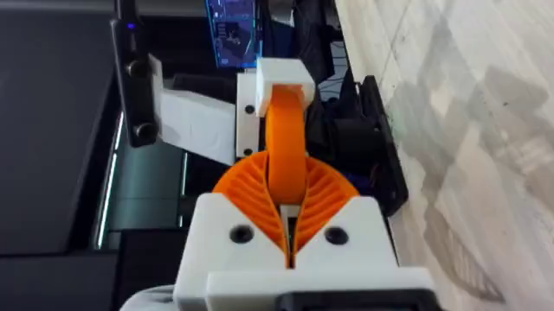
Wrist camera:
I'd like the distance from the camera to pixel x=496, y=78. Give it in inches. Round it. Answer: 9in
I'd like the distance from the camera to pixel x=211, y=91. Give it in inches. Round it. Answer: 13in
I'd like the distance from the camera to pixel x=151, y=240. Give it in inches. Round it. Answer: 73in
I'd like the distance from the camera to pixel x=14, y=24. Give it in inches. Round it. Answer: 113in
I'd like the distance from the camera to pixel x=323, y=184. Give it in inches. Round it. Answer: 7in
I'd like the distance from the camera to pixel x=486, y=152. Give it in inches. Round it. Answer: 9in
